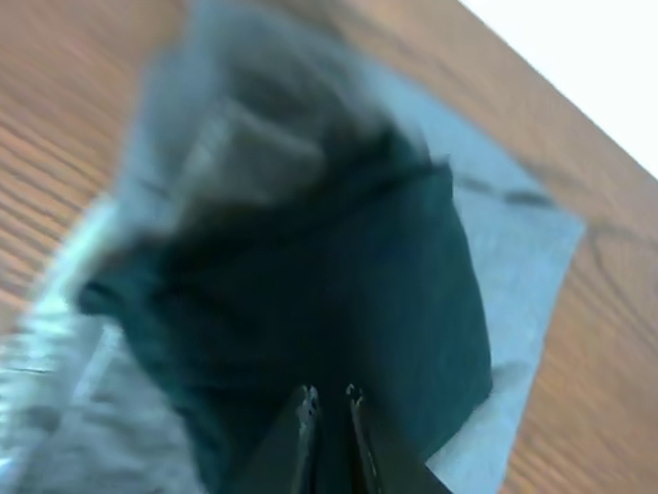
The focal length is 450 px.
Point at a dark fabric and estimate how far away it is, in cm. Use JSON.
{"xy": [322, 295], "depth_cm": 22.2}
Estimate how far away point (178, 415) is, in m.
0.199
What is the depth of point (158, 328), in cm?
20.0
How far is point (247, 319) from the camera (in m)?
0.213
